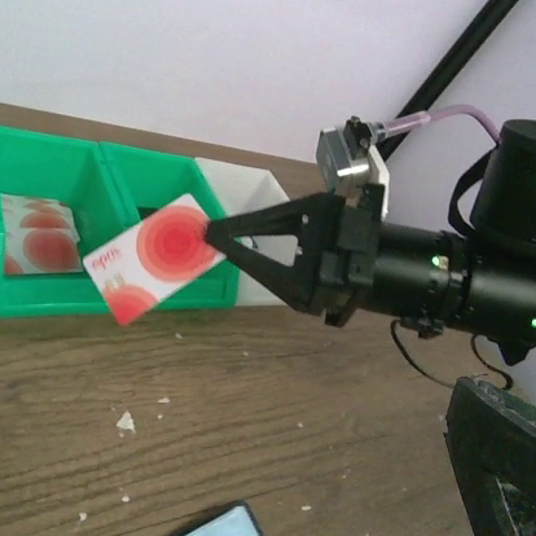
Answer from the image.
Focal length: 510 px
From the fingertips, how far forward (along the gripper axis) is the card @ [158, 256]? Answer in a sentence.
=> The axial distance from the jaws to the card @ [158, 256] is 220 mm.
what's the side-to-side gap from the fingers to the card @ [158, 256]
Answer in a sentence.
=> I need to move sideways to line up with the card @ [158, 256], and the move is 35 mm left.
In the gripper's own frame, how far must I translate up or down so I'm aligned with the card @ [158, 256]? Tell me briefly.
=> Shift 83 mm down.
